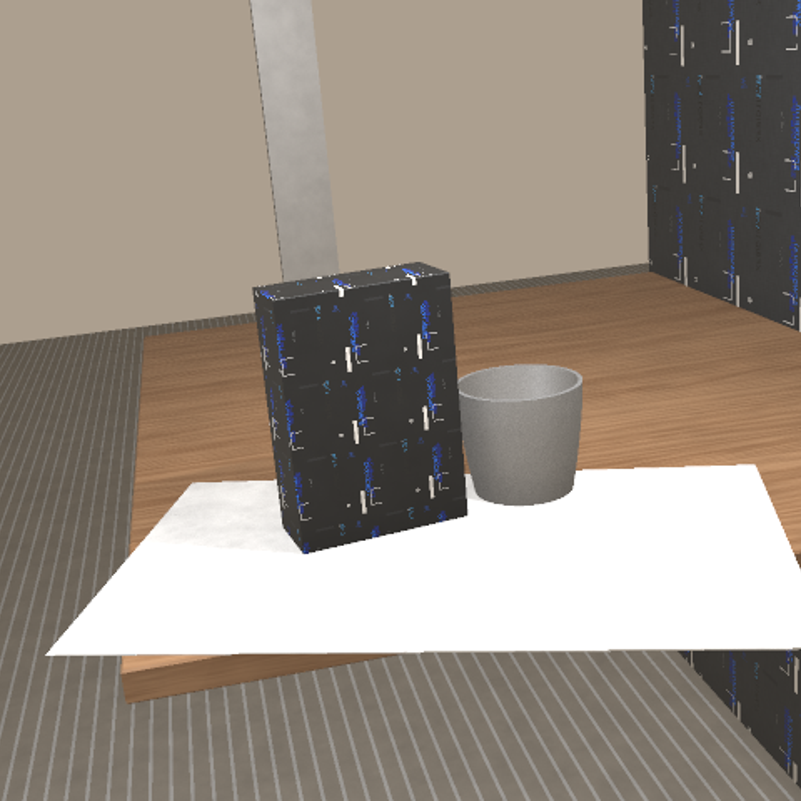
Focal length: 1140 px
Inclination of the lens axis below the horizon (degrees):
17
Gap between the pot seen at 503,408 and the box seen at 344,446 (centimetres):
1.5
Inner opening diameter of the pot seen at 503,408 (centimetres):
11.3
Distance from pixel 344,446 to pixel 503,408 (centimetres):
14.8
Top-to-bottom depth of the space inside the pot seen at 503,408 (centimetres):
10.3
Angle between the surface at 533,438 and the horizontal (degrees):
84
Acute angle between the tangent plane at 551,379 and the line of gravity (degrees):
3
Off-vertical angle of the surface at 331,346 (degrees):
0
